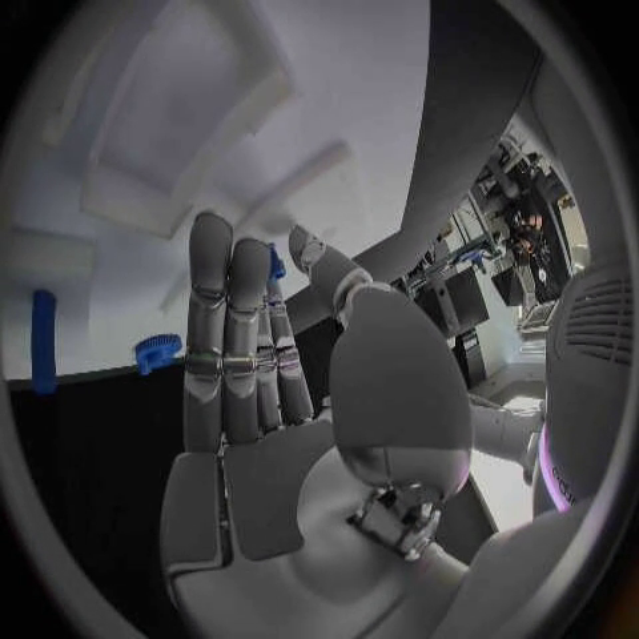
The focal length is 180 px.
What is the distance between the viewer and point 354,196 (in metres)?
0.116

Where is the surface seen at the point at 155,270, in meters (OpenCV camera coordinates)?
(-0.102, -0.025, 0.087)

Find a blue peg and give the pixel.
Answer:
[43, 340]

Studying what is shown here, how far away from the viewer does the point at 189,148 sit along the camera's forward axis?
4.6 cm

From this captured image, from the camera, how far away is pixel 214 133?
4.7cm

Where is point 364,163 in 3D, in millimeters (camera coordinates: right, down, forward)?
(30, -76, 91)

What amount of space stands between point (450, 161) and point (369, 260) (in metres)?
0.182

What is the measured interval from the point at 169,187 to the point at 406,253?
1.300ft

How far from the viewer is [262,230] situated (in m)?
0.107

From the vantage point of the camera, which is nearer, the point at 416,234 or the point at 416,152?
the point at 416,152

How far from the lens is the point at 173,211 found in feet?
0.212

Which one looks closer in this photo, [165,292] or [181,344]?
[165,292]

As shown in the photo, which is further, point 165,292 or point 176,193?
point 165,292

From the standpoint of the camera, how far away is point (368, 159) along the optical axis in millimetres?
90

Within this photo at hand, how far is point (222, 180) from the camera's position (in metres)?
0.067

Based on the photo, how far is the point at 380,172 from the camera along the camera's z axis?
103 mm

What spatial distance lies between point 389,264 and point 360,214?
0.845 feet

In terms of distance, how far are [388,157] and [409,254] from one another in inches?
12.54

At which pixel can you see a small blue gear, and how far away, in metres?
(159, 349), 0.163 metres
